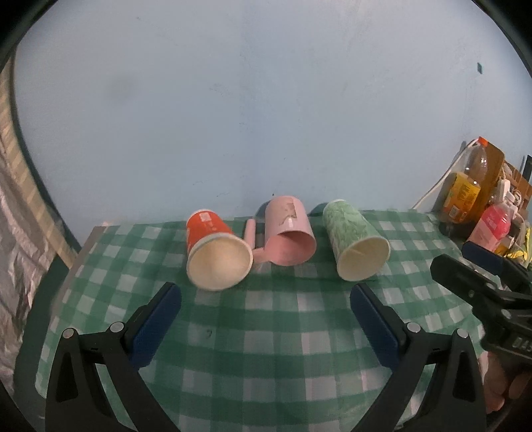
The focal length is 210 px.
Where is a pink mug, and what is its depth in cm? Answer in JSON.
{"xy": [300, 248], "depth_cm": 31.2}
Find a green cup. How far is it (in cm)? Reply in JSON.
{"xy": [361, 251], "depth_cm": 31.5}
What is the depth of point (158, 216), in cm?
37.3
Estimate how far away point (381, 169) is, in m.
0.355
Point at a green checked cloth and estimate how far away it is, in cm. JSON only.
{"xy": [270, 353], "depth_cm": 20.4}
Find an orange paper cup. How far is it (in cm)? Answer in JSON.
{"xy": [220, 258], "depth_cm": 29.6}
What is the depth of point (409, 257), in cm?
31.9
